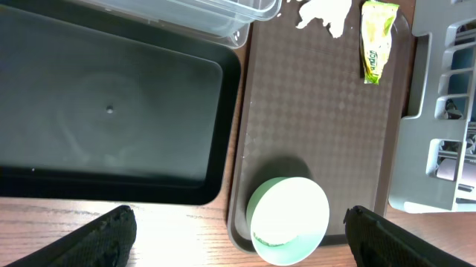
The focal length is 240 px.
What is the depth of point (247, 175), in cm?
33.8
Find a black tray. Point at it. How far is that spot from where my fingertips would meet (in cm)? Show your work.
Where the fingertips would meet: at (237, 218), depth ≈ 9.5 cm
Black tray: at (120, 88), depth ≈ 27.4 cm
Ahead = object depth − fingertip depth = 27.4 − 9.5 = 17.9 cm
Right of the fingertips ≈ -13.6 cm
Down from the fingertips ≈ -8.5 cm
Distance = √(ahead² + right² + down²) = √(17.9² + (-13.6)² + (-8.5)²) = 24.0 cm
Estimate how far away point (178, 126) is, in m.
0.300
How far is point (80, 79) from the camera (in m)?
0.259
